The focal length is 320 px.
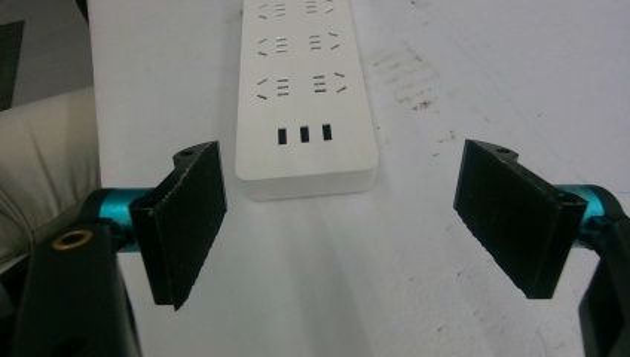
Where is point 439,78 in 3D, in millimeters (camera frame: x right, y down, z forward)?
(99, -79, 256)

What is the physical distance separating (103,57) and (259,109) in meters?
0.182

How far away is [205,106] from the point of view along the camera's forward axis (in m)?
0.253

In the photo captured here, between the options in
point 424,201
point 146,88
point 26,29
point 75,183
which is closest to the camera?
point 424,201

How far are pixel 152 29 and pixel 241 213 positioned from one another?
0.706ft

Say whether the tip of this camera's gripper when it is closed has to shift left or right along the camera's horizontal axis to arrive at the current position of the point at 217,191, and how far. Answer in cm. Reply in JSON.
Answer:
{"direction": "left", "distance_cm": 4.1}

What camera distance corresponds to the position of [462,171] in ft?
0.369

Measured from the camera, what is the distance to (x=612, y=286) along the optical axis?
0.062 meters

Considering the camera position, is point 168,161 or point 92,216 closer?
point 92,216

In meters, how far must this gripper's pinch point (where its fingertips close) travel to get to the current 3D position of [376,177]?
0.109

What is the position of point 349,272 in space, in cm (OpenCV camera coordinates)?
(2.1, 5.5, 18.8)

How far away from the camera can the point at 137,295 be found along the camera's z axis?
187 mm

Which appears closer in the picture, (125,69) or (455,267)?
(455,267)

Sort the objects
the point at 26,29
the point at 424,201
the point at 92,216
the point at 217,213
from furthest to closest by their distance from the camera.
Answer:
the point at 26,29, the point at 424,201, the point at 217,213, the point at 92,216

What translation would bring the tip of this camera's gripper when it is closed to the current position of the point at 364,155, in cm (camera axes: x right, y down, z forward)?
(2.1, -2.0, 7.7)

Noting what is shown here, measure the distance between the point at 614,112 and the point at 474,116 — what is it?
10.0cm

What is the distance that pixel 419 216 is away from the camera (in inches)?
7.96

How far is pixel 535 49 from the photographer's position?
0.267 m

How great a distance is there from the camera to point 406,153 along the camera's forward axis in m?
0.224

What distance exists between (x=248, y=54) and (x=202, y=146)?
160mm

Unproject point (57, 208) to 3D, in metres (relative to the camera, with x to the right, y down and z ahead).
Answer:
(-0.287, 0.035, 0.357)

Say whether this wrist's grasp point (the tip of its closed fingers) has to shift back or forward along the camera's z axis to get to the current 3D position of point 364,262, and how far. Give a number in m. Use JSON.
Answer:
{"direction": "forward", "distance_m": 0.078}

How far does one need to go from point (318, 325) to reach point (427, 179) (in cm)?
11.4

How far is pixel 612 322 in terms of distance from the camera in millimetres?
61

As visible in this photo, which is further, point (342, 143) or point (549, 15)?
point (549, 15)

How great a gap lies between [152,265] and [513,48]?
31.0 cm

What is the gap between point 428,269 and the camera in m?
0.186
